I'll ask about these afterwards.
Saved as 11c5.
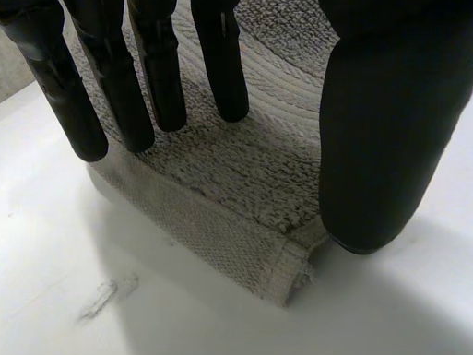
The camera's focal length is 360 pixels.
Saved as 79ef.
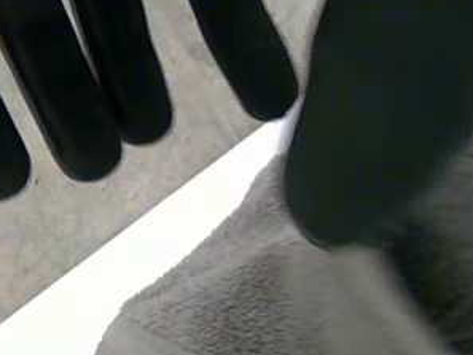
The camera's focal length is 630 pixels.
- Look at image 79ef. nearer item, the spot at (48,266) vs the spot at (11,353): The spot at (11,353).
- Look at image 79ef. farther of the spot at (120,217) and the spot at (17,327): The spot at (120,217).
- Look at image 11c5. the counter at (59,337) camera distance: 12.5 cm.
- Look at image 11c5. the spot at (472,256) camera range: 9.9 cm.
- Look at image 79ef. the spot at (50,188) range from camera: 65.7 cm.
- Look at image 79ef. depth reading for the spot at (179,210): 62.1 cm.
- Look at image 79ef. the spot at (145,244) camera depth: 58.4 cm.
